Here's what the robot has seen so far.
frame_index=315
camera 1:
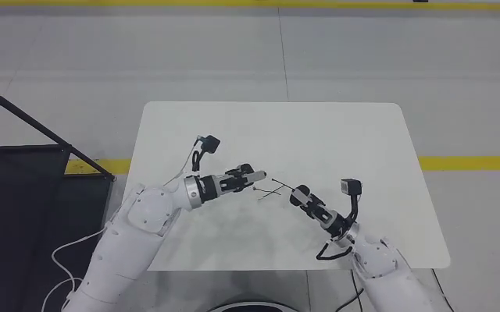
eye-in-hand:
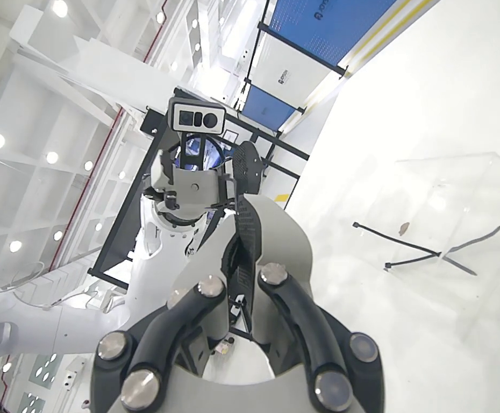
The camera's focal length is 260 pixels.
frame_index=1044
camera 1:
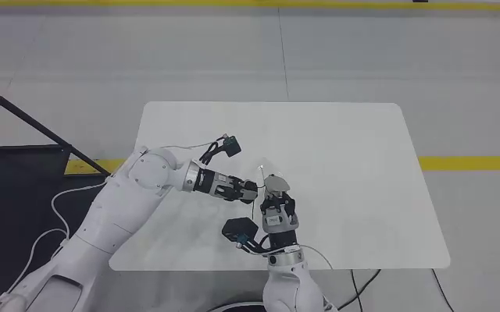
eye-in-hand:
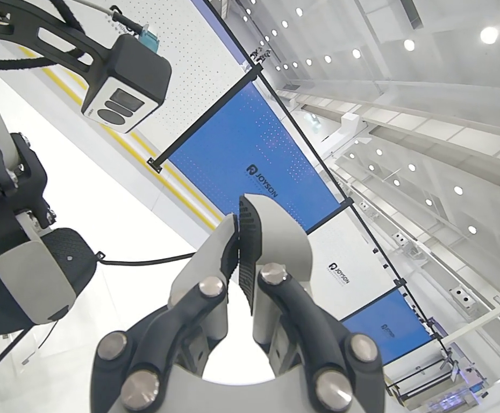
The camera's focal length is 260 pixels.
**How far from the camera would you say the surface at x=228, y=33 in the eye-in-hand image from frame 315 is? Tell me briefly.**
4.74 m from the camera.

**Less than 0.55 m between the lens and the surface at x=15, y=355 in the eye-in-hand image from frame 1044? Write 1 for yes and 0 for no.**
1

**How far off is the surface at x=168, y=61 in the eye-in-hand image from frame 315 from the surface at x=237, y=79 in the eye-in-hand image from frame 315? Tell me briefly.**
About 1.27 m, straight-line.

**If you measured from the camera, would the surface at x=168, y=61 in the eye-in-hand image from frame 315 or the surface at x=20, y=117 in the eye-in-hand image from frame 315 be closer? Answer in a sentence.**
It's the surface at x=20, y=117 in the eye-in-hand image from frame 315.

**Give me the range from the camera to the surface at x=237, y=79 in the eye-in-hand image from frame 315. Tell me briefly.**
Somewhere near 4.96 m.

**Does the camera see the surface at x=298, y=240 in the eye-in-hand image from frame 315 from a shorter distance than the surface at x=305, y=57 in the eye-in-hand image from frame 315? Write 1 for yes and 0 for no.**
1

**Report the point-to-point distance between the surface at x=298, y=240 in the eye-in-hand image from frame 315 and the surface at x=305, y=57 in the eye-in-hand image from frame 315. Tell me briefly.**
Straight line: 2.80 m.

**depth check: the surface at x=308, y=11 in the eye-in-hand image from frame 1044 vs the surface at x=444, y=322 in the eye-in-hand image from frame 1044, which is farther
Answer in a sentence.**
The surface at x=308, y=11 in the eye-in-hand image from frame 1044 is more distant.

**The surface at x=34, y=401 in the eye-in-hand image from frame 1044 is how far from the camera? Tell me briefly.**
Around 0.22 m.

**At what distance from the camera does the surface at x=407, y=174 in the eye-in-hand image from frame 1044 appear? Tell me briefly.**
Roughly 5.43 m from the viewpoint.

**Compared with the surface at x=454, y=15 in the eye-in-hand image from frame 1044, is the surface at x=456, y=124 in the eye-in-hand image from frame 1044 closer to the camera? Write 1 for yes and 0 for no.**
0

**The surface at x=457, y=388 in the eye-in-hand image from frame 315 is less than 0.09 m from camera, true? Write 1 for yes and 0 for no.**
0

